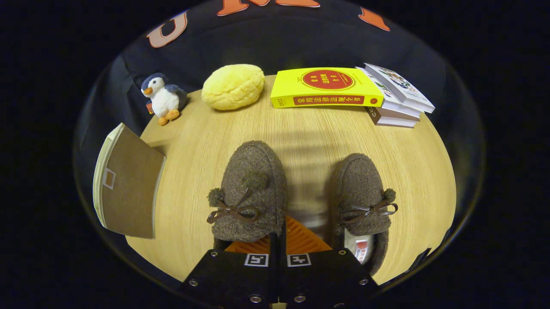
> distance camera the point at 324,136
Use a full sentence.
From the lens, the point at 324,136 is about 26.1 cm away.
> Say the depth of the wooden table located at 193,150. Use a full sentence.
From where the picture was taken, the wooden table located at 193,150 is about 29.3 cm away.
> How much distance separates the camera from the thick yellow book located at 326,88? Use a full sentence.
The distance between the camera and the thick yellow book located at 326,88 comes out to 26.3 cm.
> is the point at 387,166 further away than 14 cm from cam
Yes
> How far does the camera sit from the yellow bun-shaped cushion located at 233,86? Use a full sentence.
The distance from the camera to the yellow bun-shaped cushion located at 233,86 is 25.9 cm.
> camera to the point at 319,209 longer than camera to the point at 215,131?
No
